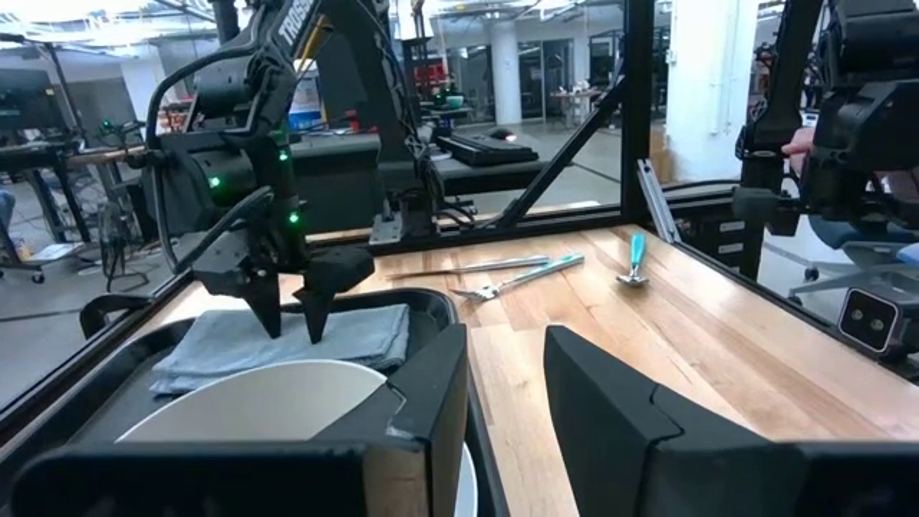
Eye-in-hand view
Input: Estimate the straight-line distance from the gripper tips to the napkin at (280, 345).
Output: I estimate 421 millimeters.
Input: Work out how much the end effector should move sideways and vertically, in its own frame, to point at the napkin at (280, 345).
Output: The sideways and vertical offset from the gripper's axis to the napkin at (280, 345) is 199 millimeters to the left and 186 millimeters down.
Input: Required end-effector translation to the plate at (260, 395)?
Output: 161 millimeters to the left, 153 millimeters down and 191 millimeters forward to reach the plate at (260, 395).
